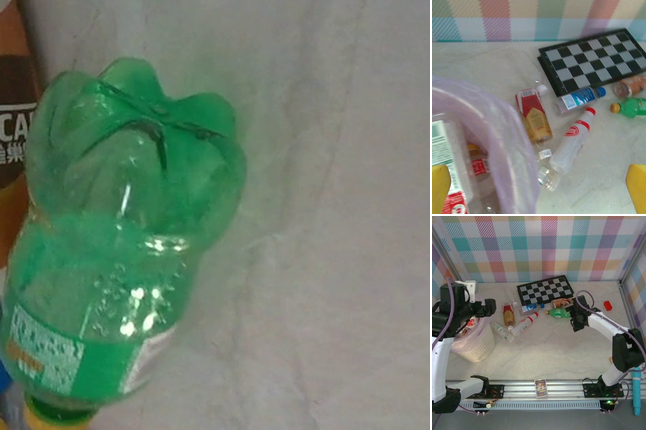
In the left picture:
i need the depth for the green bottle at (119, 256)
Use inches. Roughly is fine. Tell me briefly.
The green bottle at (119, 256) lies at roughly 6in from the camera.
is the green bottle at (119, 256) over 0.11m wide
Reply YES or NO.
NO
